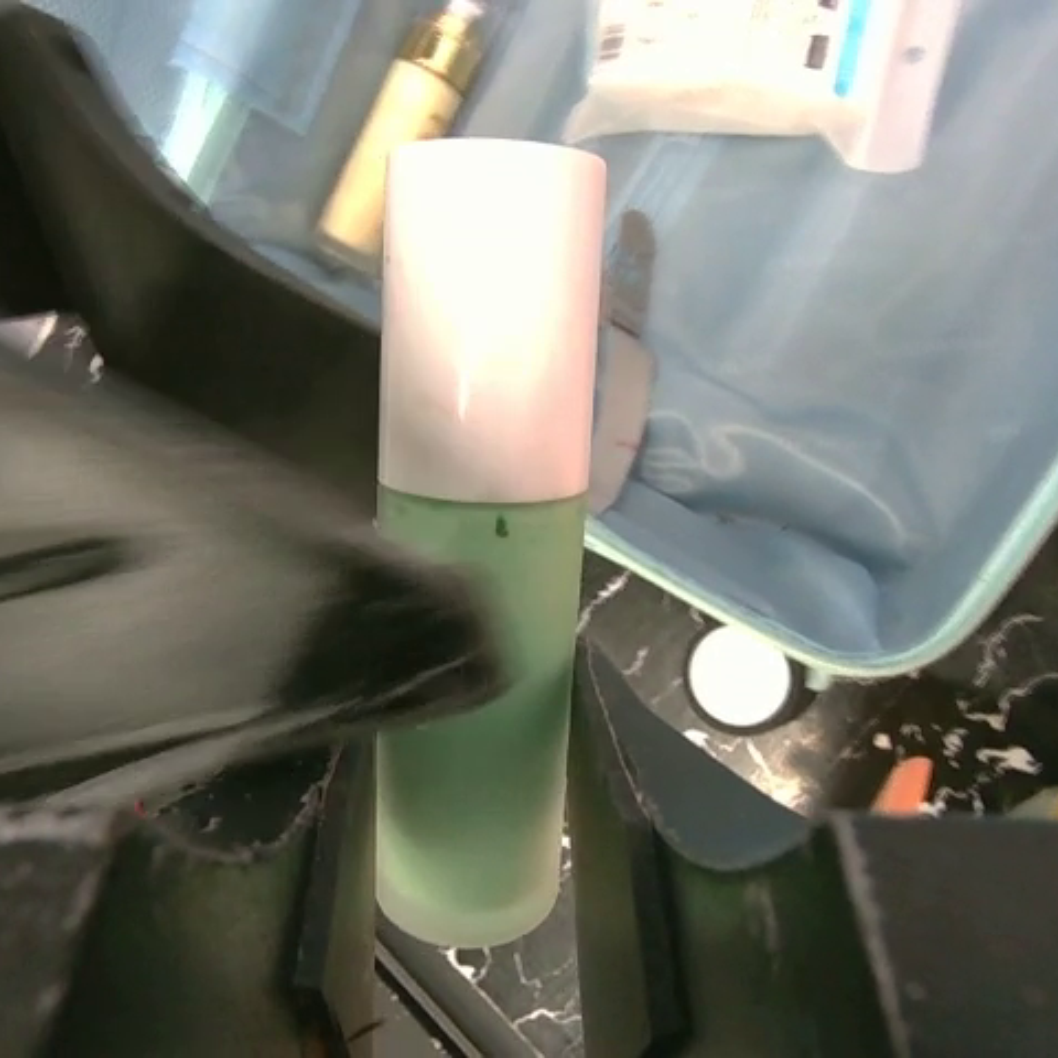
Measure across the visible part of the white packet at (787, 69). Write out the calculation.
Actual size ≈ 15.0 cm
Edges: (596, 44), (937, 89)
Apparent size = √((937 - 596)² + (89 - 44)²) = 344 px
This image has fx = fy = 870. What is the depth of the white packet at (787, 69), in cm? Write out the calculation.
Distance = focal length · actual size / apparent size = 870 · 15.0 / 344 = 37.9 cm
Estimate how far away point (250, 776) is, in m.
0.085
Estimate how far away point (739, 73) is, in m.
0.373
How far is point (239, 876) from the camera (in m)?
0.045
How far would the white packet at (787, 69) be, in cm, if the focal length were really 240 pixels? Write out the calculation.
Distance = focal length · actual size / apparent size = 240 · 15.0 / 344 = 10.5 cm
